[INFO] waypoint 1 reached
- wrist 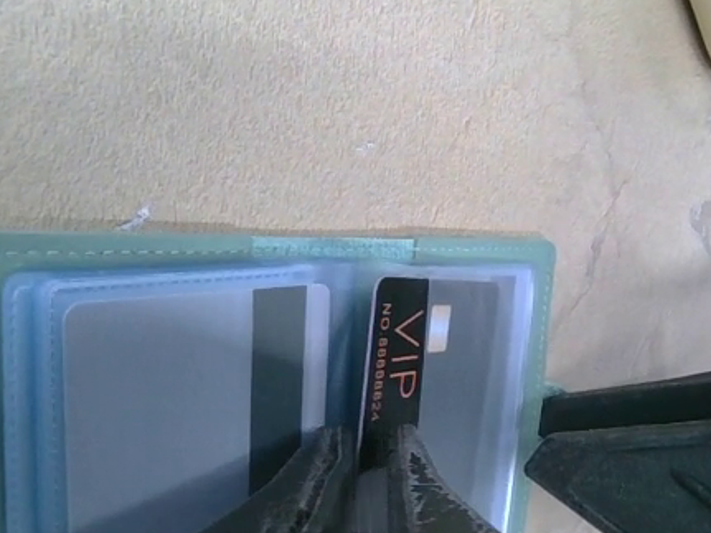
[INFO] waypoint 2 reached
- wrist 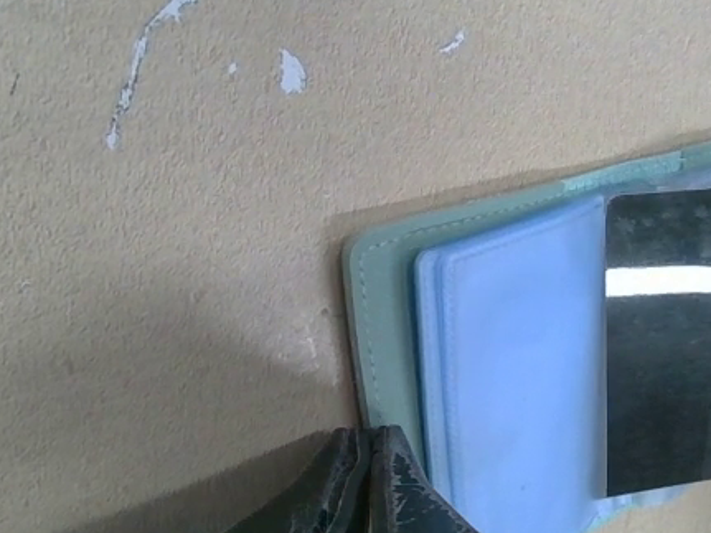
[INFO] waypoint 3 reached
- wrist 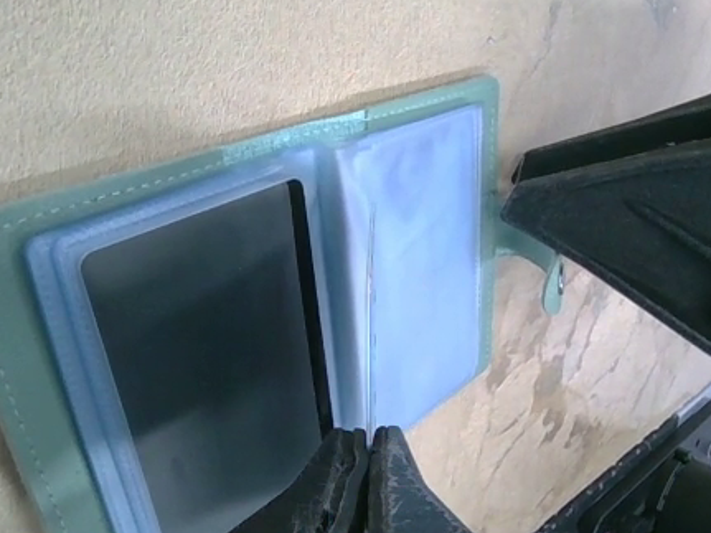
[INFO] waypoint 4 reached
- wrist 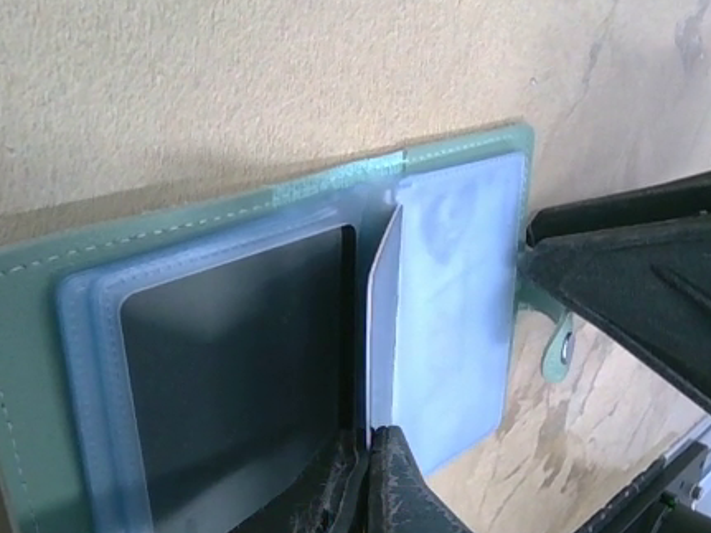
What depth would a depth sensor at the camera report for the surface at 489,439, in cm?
25.5
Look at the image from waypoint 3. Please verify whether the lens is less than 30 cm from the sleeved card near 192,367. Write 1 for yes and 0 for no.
1
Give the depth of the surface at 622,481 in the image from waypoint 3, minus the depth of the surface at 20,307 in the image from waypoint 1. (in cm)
28.4
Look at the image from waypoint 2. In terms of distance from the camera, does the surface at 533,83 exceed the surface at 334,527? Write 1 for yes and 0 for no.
1
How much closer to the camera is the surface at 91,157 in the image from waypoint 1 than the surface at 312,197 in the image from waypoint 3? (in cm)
4.8
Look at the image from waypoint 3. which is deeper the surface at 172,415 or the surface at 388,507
surface at 172,415
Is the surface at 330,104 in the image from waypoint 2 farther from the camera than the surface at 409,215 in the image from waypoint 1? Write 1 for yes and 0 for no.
0
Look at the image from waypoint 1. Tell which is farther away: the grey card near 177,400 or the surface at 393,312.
surface at 393,312
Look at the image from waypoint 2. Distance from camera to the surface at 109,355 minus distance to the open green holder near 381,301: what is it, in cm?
-2.1
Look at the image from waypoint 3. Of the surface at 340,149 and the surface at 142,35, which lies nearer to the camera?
surface at 142,35
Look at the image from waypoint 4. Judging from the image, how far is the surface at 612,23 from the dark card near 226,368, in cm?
17.4
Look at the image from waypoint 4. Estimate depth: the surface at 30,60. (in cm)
10.9
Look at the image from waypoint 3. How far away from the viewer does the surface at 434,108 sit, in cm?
20.2
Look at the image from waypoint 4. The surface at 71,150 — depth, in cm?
11.7
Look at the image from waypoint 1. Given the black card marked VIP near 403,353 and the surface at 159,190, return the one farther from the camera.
black card marked VIP near 403,353
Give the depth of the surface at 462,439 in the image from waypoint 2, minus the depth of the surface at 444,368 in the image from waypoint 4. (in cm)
-4.5
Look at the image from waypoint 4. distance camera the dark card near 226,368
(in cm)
14.2
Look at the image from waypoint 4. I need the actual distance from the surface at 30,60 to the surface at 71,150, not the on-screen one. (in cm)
1.4
